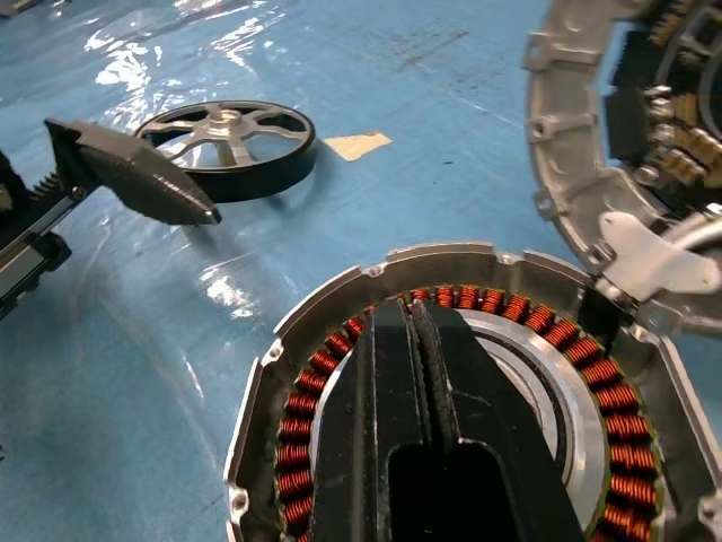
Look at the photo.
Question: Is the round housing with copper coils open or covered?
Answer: Open, coils exposed

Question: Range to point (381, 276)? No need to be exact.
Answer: 13 cm

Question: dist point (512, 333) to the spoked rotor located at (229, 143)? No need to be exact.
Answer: 15 cm

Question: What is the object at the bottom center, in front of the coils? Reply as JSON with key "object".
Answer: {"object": "black gripper"}

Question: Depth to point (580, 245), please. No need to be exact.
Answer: 11 cm

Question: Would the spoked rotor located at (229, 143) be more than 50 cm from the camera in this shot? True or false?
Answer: False

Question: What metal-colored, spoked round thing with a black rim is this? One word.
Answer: wheel

